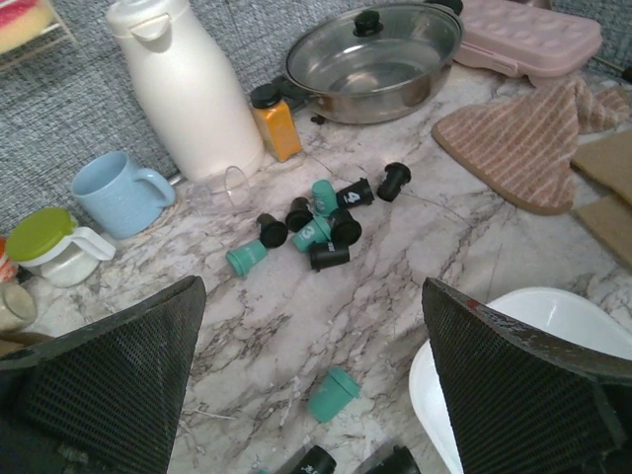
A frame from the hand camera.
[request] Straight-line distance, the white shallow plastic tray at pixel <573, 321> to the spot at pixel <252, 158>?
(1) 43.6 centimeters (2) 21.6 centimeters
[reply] (1)
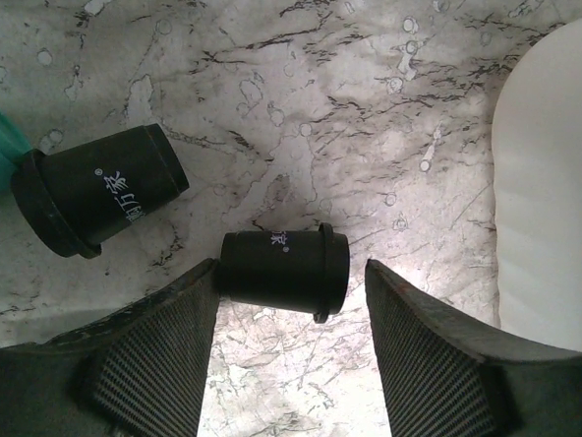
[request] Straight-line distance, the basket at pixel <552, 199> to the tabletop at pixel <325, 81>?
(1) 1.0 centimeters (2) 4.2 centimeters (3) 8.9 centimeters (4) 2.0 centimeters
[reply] (3)
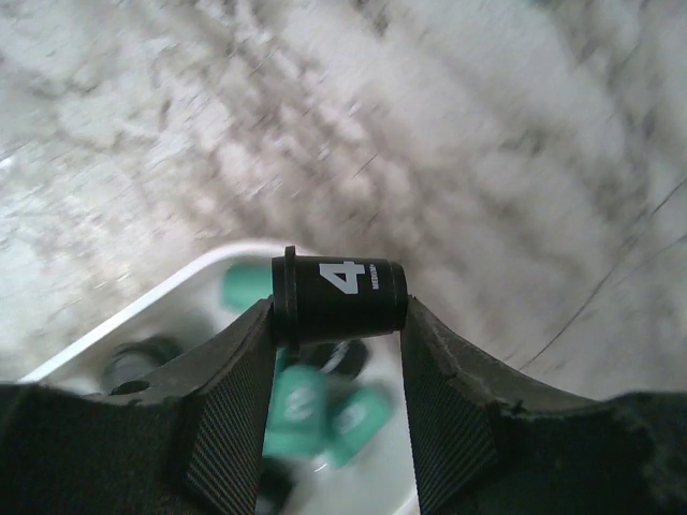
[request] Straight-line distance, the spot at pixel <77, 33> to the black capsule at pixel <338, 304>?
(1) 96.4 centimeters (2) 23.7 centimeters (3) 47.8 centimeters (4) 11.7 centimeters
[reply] (2)
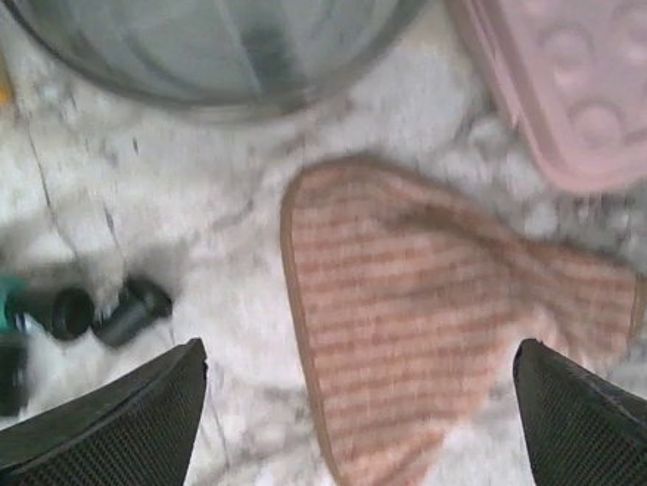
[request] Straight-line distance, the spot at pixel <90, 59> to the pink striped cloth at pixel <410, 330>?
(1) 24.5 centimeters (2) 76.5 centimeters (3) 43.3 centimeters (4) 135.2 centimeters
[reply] (1)
